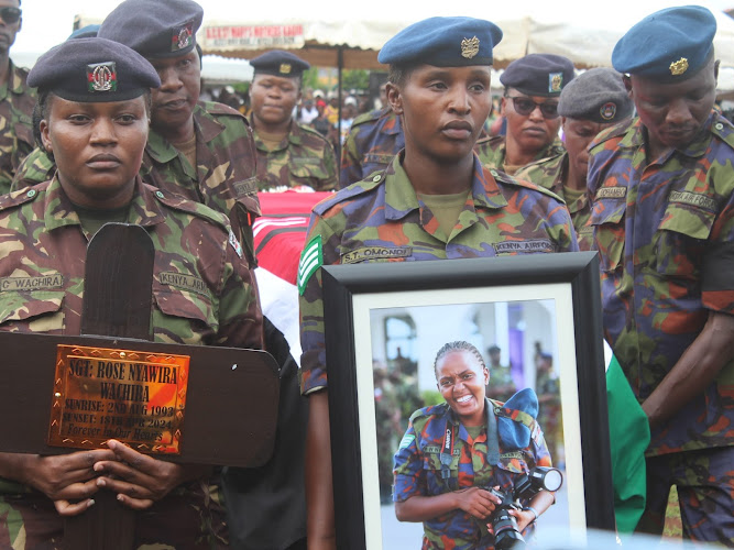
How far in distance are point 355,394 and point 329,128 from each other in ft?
55.4

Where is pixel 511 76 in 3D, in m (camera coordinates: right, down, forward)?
(0.87, -1.19, 6.27)

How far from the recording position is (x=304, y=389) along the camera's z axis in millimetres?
2527

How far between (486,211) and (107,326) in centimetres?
102

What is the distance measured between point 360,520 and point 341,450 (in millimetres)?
154

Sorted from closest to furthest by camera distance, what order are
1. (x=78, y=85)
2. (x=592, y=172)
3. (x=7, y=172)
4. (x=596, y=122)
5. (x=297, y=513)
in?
(x=78, y=85) → (x=297, y=513) → (x=592, y=172) → (x=596, y=122) → (x=7, y=172)

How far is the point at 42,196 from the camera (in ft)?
9.25

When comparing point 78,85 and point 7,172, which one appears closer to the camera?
point 78,85

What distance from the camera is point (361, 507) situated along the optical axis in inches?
88.0

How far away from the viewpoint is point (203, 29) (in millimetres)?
12495

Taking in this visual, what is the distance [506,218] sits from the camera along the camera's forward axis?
8.91 ft

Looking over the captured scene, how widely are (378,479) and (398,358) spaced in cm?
27

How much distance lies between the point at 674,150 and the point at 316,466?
1715 mm

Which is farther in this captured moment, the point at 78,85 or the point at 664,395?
the point at 664,395

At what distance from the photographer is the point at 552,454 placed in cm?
229

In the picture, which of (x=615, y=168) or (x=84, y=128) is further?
(x=615, y=168)

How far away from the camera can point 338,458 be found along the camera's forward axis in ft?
7.37

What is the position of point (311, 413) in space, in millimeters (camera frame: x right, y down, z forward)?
(-135, 338, 2547)

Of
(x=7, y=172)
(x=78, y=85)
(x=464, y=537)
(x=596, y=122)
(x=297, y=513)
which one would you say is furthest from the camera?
(x=7, y=172)

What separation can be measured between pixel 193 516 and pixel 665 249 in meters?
1.72

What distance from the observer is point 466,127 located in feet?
8.81

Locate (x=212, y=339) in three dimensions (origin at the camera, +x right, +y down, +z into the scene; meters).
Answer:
(-0.42, 0.17, 2.81)

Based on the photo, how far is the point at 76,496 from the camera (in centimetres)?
235
